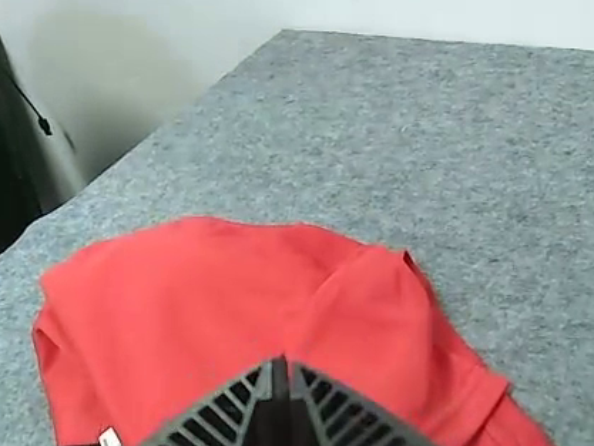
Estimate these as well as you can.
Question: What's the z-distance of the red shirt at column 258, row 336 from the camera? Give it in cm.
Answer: 27.9 cm

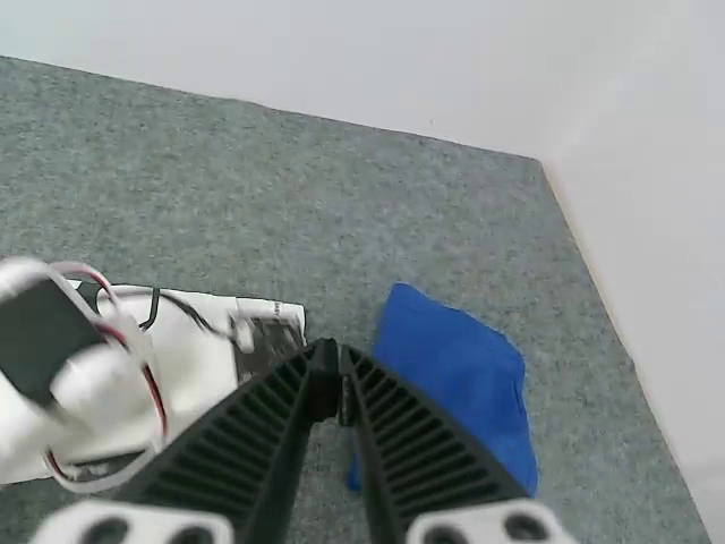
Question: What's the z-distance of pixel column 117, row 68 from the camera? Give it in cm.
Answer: 50.0 cm

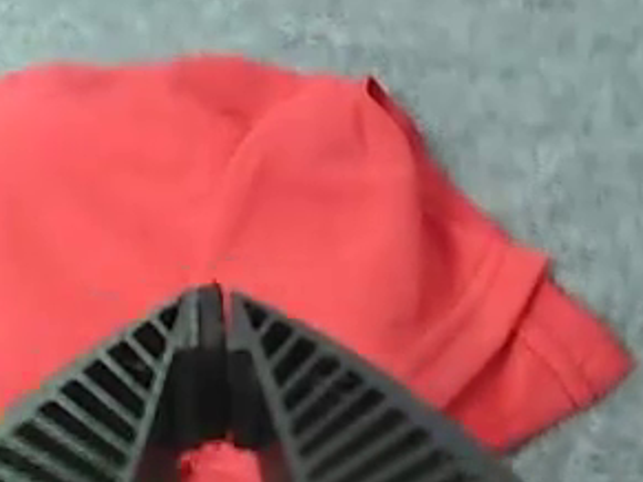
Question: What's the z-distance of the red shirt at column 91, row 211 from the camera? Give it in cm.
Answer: 28.4 cm

